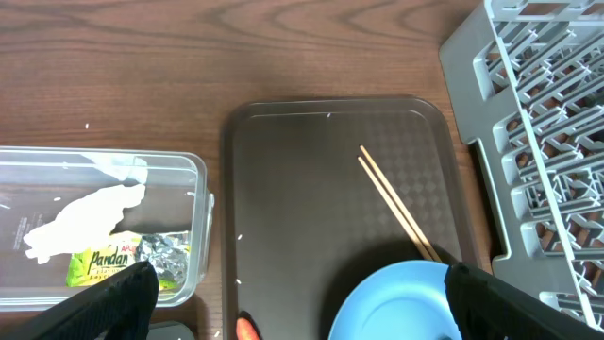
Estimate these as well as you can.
Q1. Relative to my fingertips, how far to the side is the wooden chopstick at pixel column 399, row 203, in inches?
A1. 4.7 in right

Q2. Looking down the gripper's axis, how far ahead of the tips is the wooden chopstick at pixel column 399, row 203, in inches?
A2. 10.1 in

